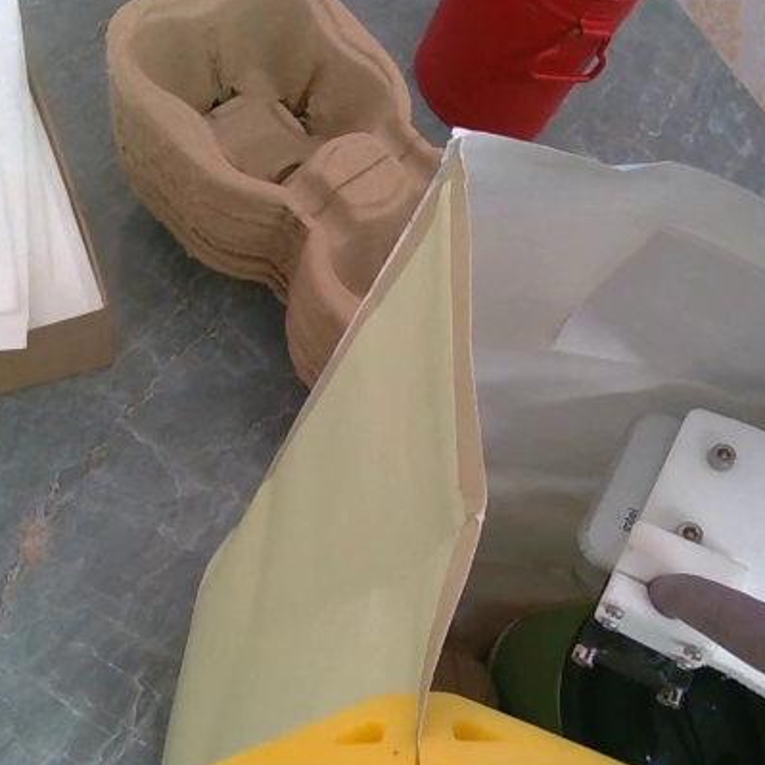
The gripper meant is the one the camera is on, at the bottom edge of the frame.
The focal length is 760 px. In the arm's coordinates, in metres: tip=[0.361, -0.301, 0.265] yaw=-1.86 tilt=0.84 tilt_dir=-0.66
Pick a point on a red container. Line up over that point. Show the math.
Red container: at (503, 54)
Where the gripper would land: (203, 709)
Offset right in the picture ≈ 0.120 m
Offset up in the picture ≈ 0.322 m
Picture right, in the arm's axes = (cos(yaw), sin(yaw)) = (cos(-1.86), sin(-1.86)) = (-0.285, -0.958)
Picture up, in the arm's axes = (-sin(yaw), cos(yaw)) = (0.958, -0.285)
Move = offset right · picture right + offset up · picture up = 0.120 · (-0.285, -0.958) + 0.322 · (0.958, -0.285) = (0.274, -0.207) m
Goal = tip + move = (0.361, -0.301) + (0.274, -0.207) = (0.635, -0.508) m
Length of the move = √(0.274² + (-0.207)²) = 0.343 m
Lined up already (within 0.02 m)? 0.343 ≥ 0.02, so no
